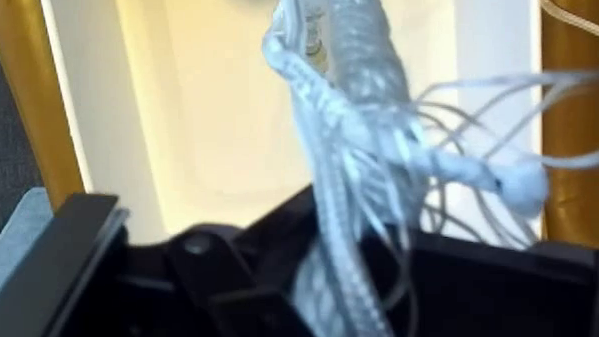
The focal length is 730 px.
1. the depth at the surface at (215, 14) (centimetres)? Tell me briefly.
Around 59.9 centimeters.
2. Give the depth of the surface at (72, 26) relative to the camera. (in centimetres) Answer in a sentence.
The depth is 47.1 centimeters.
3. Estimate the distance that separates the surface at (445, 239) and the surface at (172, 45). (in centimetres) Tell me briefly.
Approximately 49.0 centimeters.
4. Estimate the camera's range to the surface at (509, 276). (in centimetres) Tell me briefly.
Approximately 12.3 centimeters.
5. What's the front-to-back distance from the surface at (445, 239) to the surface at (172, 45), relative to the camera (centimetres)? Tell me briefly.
Around 45.6 centimeters deeper.
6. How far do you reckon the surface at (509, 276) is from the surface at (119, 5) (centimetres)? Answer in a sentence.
They're about 52.5 centimeters apart.
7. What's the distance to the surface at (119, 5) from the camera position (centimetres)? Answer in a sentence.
It's 59.1 centimeters away.
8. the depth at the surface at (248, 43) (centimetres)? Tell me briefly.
61.1 centimeters.
